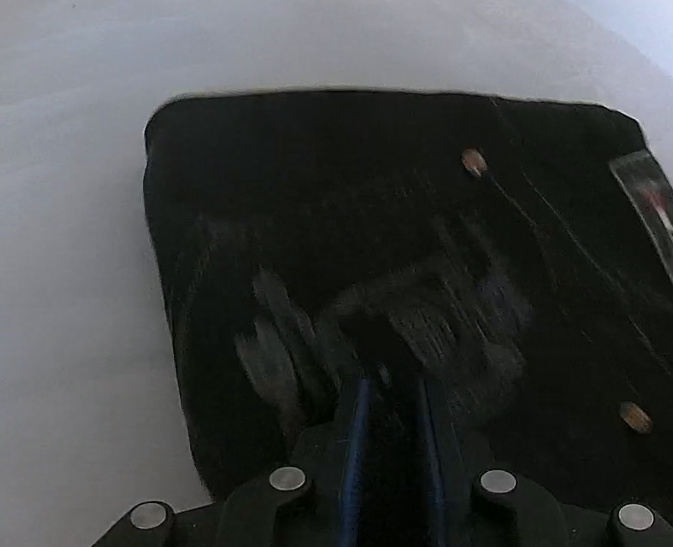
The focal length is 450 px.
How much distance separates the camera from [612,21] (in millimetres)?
1208

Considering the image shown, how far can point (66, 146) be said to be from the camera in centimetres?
20.3

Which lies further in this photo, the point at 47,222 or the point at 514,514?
the point at 47,222

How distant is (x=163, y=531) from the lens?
0.068 m

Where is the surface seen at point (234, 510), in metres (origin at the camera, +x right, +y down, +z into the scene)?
(-0.019, 0.041, 0.071)

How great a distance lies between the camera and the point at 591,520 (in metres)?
0.065

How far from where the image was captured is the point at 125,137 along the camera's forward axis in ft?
0.690

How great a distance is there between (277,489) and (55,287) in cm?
12.9

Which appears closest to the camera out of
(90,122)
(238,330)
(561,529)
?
(561,529)

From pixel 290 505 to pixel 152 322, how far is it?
9.9cm

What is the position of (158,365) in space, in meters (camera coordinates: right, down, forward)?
(-0.060, 0.030, 0.142)

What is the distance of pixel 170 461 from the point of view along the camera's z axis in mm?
123

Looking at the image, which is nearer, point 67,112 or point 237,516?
point 237,516

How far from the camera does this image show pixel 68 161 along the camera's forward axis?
19.6 centimetres

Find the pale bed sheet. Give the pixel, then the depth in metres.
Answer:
(37,114), 0.218 metres

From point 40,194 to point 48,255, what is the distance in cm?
4.2

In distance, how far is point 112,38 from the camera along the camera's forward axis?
278 mm
